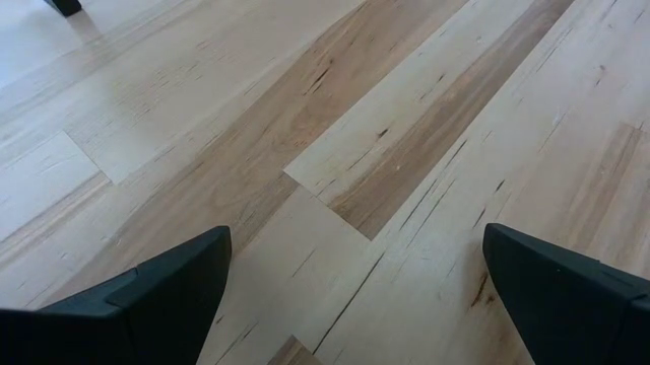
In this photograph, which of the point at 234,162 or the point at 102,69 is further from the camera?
the point at 102,69

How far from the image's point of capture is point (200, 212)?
0.124 meters

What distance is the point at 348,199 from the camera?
0.415 ft

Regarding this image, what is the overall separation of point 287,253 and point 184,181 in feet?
0.170

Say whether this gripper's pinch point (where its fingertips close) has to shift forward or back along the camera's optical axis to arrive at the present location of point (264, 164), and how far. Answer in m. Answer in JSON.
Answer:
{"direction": "forward", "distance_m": 0.024}

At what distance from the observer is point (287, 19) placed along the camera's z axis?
7.01 inches

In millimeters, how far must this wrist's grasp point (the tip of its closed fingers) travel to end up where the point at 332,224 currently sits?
15

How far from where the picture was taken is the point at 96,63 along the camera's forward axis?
0.163 meters

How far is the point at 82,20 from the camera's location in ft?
0.589

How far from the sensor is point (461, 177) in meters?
0.131

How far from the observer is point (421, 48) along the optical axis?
167 mm

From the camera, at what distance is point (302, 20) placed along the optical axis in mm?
178

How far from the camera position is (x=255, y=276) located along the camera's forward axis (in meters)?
0.113

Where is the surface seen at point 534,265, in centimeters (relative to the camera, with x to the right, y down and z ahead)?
(5.2, 2.0, 8.2)

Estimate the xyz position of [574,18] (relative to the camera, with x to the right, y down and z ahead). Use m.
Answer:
(0.134, -0.091, 0.177)

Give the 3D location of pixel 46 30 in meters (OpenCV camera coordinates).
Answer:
(-0.152, -0.083, 0.176)

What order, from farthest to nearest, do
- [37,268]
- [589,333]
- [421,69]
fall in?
[421,69]
[37,268]
[589,333]

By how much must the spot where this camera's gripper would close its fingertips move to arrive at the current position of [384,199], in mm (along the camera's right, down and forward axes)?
(12, -14, 17)

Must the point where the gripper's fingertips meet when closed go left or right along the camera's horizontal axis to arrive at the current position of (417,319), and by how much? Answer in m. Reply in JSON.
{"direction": "right", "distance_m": 0.019}

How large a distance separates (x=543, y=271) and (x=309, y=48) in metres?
0.141

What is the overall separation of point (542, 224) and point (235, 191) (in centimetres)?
11.7

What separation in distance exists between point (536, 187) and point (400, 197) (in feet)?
0.179

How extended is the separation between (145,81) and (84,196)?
62mm

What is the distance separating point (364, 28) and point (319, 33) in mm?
24

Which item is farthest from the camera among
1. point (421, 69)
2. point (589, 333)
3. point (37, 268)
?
point (421, 69)
